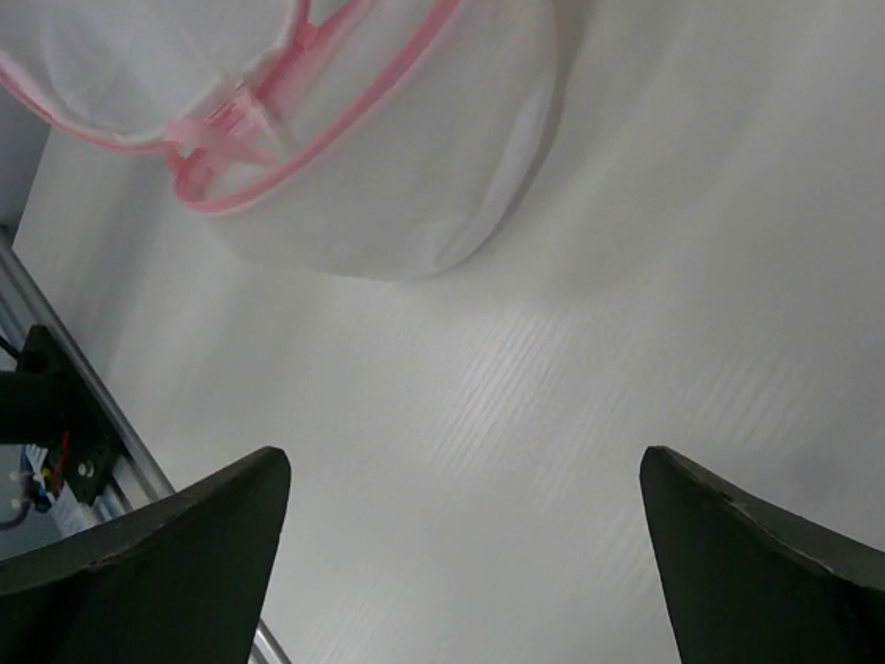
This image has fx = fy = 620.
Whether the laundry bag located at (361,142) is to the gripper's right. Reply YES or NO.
NO.

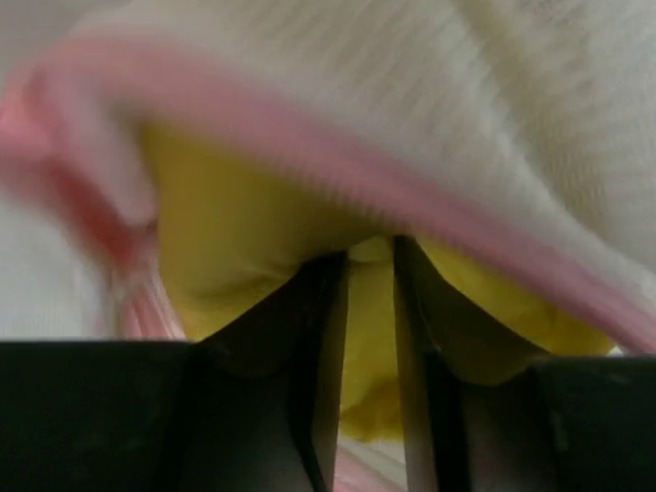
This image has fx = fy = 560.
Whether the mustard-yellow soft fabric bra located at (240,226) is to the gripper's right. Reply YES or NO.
NO.

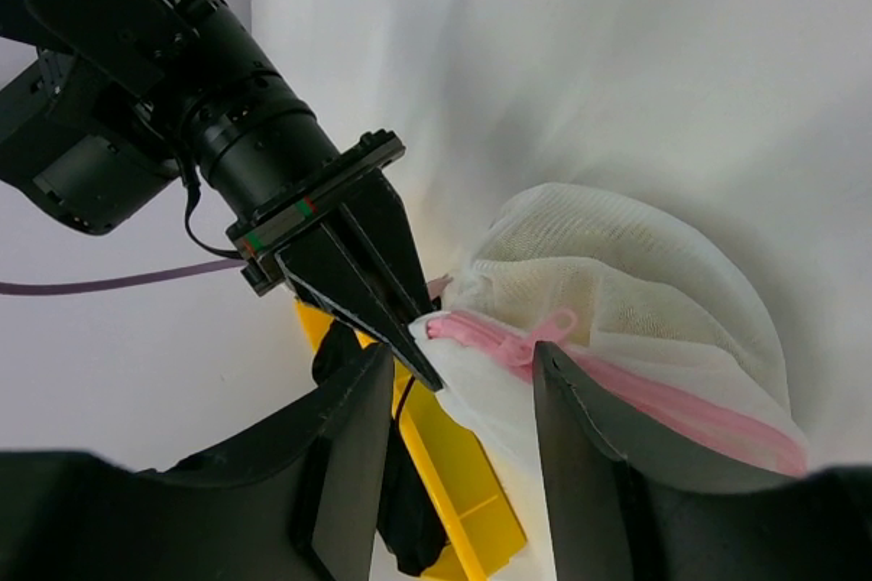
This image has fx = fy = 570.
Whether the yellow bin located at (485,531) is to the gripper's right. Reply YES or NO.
YES.

